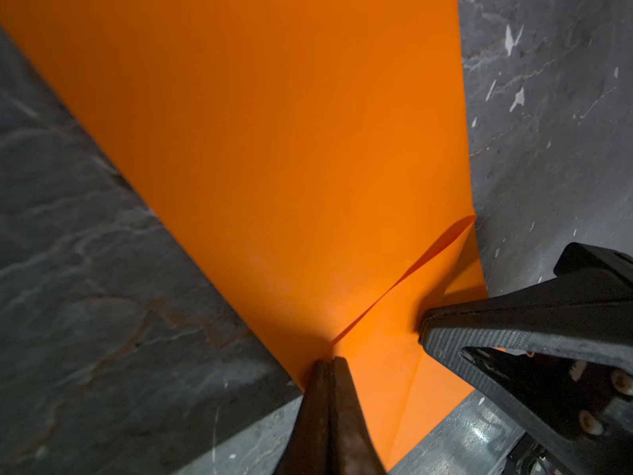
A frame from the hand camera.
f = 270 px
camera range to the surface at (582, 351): 8.7 cm.
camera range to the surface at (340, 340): 9.6 cm.
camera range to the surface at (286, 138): 6.3 cm.
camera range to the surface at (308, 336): 8.8 cm.
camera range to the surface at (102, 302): 5.8 cm.
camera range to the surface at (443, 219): 10.4 cm.
